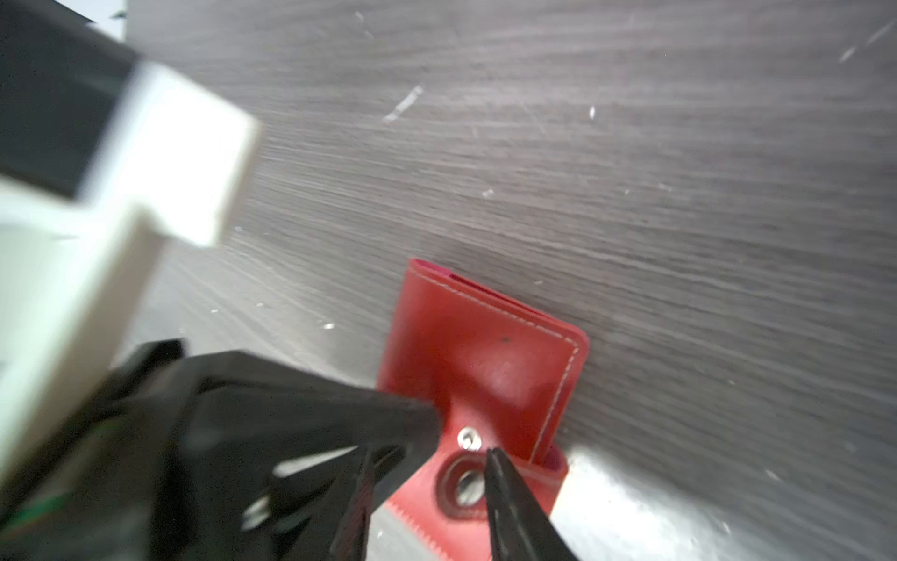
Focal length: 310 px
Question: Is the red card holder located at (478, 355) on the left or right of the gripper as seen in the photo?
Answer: Right!

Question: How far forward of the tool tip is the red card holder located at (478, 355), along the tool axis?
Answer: Still 2.7cm.

